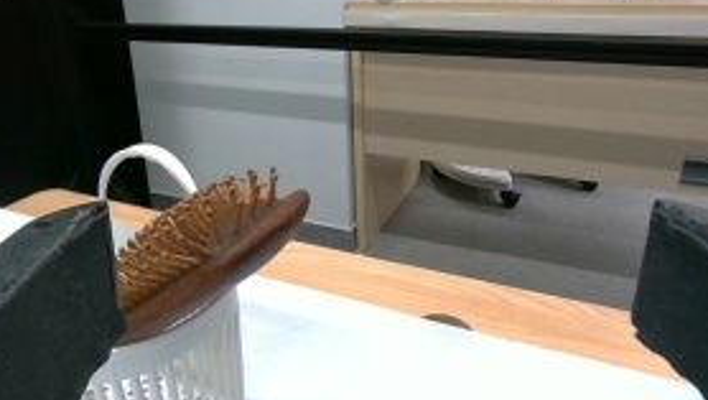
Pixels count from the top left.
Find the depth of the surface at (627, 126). Roughly 1.28 metres
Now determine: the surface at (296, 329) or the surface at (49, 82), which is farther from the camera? The surface at (49, 82)
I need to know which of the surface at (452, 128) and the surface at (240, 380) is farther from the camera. The surface at (452, 128)
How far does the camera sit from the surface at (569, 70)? Roughly 1.27 metres
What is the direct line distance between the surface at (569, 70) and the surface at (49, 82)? Roughly 1.34 metres
